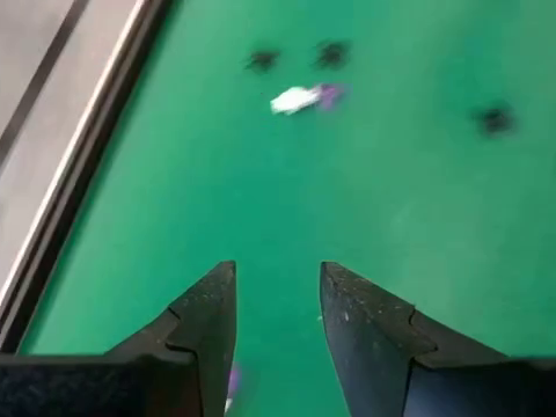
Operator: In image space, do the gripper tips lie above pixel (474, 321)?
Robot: yes
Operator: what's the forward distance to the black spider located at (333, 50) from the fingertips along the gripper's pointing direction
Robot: roughly 10.6 in
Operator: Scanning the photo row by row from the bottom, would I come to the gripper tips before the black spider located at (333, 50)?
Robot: yes
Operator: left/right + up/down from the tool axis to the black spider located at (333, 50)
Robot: 2.7 in to the right / 3.0 in up
